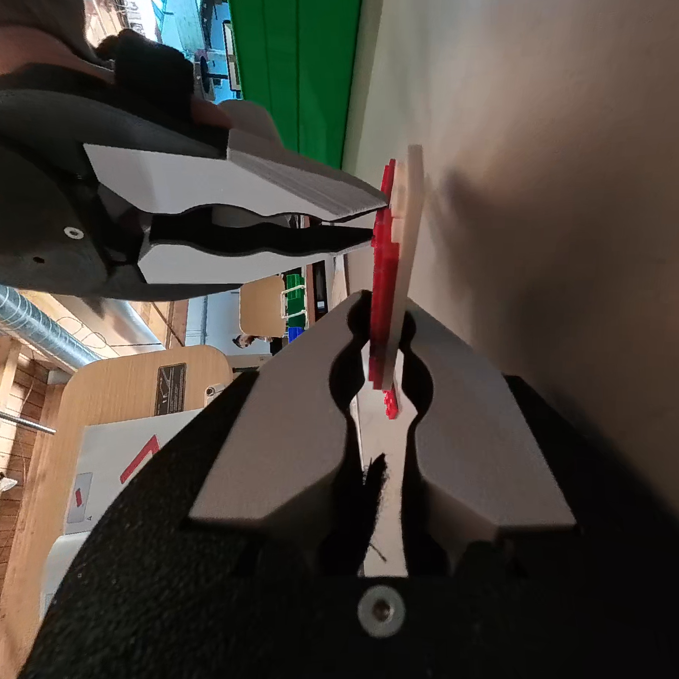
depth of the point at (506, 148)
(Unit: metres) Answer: around 0.111 metres
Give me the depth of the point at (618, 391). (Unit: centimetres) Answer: around 7.3 centimetres
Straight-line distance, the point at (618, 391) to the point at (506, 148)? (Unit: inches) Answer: around 3.0 inches
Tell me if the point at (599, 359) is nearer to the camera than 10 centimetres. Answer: yes
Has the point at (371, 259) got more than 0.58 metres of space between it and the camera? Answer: no
